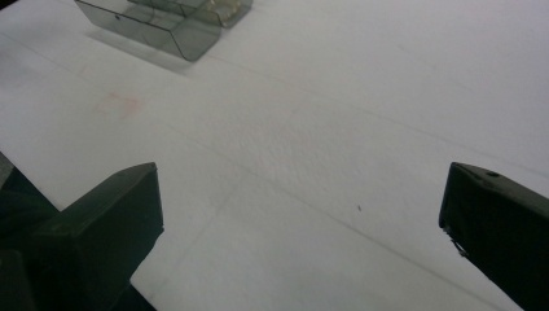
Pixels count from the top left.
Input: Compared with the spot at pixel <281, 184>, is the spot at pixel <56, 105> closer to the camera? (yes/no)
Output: No.
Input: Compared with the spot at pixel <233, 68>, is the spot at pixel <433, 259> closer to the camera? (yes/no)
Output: Yes.
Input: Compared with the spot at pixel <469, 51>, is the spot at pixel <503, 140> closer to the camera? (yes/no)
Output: Yes.
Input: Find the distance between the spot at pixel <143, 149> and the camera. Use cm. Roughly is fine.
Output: Around 25 centimeters.
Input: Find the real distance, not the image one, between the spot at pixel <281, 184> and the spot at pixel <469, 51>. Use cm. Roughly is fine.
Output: About 21 centimeters apart.
